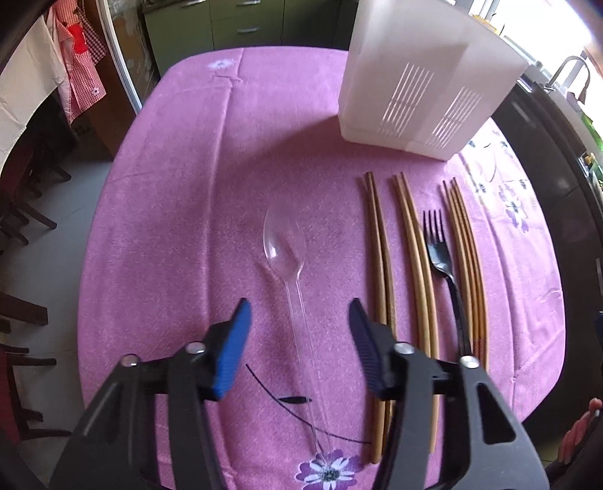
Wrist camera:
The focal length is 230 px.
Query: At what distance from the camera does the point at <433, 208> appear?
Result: about 18.3 cm
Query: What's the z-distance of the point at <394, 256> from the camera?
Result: about 16.4 cm
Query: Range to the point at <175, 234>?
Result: about 15.5 cm
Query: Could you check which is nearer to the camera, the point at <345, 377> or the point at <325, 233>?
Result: the point at <345, 377>
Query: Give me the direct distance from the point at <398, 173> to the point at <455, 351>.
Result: about 16.4 cm
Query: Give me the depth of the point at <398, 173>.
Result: about 19.4 cm
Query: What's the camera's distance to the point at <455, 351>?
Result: about 14.0 cm
